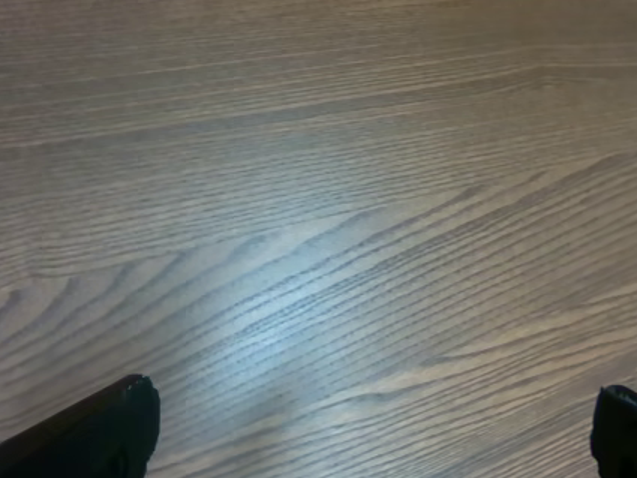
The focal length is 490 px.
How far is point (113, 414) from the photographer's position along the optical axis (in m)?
0.085

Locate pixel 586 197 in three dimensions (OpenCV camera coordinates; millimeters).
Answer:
(247, -39, 420)

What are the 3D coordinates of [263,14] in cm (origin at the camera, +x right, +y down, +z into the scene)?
(-4.3, -18.0, 39.4)

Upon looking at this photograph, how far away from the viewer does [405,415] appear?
33.7cm

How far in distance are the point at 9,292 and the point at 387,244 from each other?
24.1cm

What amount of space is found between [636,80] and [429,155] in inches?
10.80

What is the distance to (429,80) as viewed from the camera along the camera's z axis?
0.414 meters

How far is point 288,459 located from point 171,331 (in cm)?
11.0

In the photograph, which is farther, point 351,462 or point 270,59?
point 270,59

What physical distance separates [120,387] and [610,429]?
8.9 centimetres

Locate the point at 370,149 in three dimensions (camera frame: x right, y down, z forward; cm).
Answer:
(4.3, -7.1, 38.4)

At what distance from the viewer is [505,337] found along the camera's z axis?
1.206 ft

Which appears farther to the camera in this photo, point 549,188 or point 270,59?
point 549,188

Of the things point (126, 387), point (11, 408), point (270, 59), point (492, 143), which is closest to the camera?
point (126, 387)

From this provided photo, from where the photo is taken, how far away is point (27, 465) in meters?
0.067

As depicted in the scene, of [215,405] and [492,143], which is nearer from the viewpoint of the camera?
[215,405]

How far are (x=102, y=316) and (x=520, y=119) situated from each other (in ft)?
1.213

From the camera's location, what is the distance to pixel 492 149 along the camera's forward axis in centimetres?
40.9

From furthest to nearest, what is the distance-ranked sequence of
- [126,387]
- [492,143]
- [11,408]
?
[492,143] > [11,408] > [126,387]

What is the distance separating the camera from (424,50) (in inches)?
16.56

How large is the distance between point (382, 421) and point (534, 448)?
123mm

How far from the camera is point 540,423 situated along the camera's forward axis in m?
0.356

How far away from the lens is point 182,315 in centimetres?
32.5
